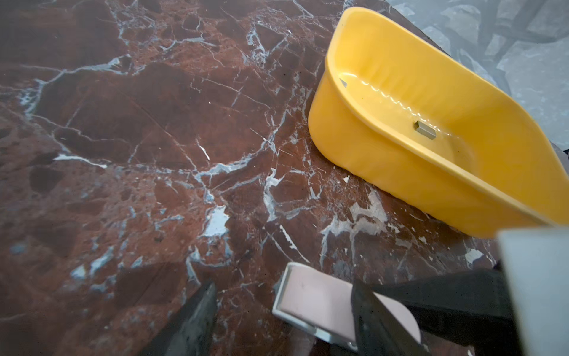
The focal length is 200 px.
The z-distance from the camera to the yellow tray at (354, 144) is 5.9 inches.
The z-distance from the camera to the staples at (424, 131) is 9.6 inches.
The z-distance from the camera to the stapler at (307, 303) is 4.0 inches.
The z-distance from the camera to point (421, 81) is 9.3 inches.
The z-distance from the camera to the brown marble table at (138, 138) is 5.6 inches.
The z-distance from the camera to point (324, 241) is 6.1 inches.
